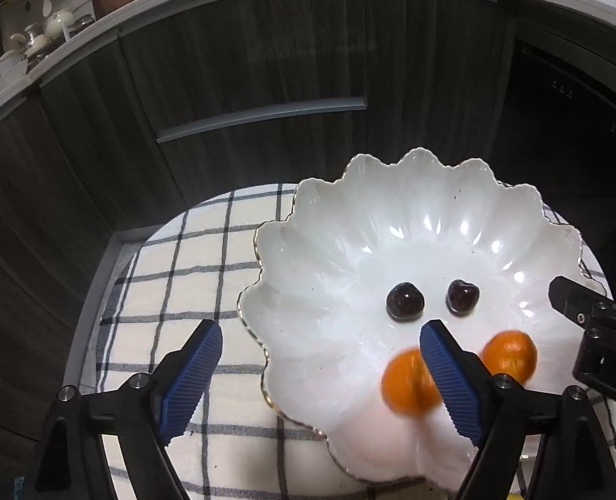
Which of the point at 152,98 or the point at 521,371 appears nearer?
the point at 521,371

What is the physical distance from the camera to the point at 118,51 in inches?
18.59

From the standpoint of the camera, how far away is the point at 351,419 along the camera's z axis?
6.47 inches

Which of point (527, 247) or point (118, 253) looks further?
point (118, 253)

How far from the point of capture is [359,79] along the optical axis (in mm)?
610

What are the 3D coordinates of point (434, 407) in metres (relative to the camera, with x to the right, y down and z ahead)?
(0.081, 0.103, 0.154)

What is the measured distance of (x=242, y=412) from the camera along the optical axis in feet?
0.639

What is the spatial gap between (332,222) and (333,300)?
2.76 inches

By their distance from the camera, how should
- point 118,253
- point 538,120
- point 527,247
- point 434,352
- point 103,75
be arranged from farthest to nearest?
point 118,253
point 103,75
point 538,120
point 527,247
point 434,352

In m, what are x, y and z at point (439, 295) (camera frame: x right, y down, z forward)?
(0.114, 0.041, 0.231)

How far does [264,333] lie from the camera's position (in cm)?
17.9

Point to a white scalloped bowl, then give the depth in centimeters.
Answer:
[338, 227], 26.1 centimeters

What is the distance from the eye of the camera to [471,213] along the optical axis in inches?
10.16

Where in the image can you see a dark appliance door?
(604, 139)

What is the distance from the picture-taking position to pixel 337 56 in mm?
563

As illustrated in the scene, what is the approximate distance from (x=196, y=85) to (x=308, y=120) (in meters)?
0.308

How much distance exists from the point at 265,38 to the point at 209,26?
138 millimetres

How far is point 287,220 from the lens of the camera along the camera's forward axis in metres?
0.235

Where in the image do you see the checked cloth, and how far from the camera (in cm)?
[194,265], 29.5 cm

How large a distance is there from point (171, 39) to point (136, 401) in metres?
0.742
